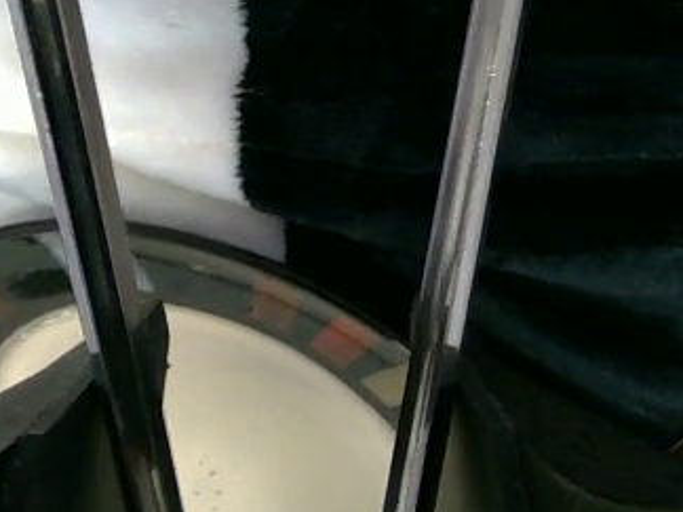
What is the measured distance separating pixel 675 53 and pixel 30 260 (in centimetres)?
16.5

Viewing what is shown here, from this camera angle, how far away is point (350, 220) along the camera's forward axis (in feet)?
0.636

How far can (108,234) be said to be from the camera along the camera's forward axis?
99 millimetres

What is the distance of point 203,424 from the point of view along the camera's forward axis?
0.258m

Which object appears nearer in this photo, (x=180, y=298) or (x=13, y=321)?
(x=180, y=298)

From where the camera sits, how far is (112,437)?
0.347 feet

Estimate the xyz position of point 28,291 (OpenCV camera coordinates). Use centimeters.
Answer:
(-8.8, 1.0, 23.3)

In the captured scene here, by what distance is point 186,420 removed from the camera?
259 mm

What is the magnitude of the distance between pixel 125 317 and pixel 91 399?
0.040 ft

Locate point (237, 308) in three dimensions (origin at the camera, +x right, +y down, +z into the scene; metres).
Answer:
(-0.027, 0.014, 0.218)

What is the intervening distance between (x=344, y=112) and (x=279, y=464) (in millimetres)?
121

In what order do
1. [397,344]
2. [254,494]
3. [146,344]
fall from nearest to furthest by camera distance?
[146,344], [397,344], [254,494]

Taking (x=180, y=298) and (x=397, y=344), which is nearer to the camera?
(x=397, y=344)

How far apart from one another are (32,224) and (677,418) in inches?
6.78

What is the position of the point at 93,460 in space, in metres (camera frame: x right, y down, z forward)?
(-0.029, 0.024, 0.098)

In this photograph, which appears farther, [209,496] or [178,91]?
[209,496]

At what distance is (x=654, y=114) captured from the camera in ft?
0.566

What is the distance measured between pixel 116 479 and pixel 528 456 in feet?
0.183

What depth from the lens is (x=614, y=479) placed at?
0.229 feet

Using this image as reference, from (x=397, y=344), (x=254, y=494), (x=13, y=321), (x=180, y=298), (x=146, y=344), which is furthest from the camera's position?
(x=254, y=494)

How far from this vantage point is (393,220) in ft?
0.630

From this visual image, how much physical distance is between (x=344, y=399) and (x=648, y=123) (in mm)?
109

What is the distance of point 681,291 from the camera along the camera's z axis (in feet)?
0.632
